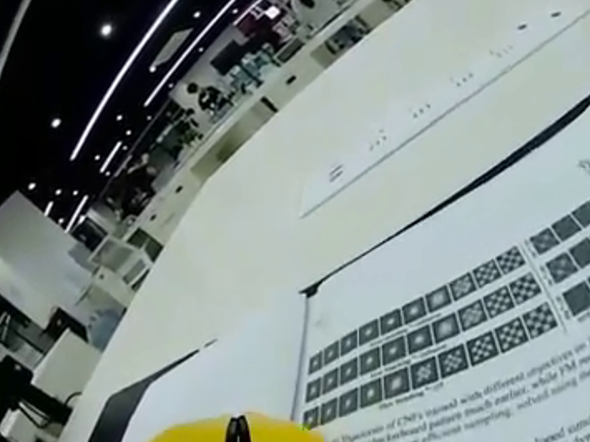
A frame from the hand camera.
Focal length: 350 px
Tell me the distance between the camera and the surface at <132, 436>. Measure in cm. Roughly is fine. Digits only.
22

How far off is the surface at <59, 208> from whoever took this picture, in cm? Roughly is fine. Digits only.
463

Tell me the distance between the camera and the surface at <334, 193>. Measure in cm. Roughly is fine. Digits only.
28

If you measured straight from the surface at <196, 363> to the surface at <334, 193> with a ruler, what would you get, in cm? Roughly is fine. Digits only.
17

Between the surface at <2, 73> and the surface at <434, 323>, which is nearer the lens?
surface at <434, 323>

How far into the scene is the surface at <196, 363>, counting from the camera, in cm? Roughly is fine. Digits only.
24

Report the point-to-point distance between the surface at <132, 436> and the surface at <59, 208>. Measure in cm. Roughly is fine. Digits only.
567

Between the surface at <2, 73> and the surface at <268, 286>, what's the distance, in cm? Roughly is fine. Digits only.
329

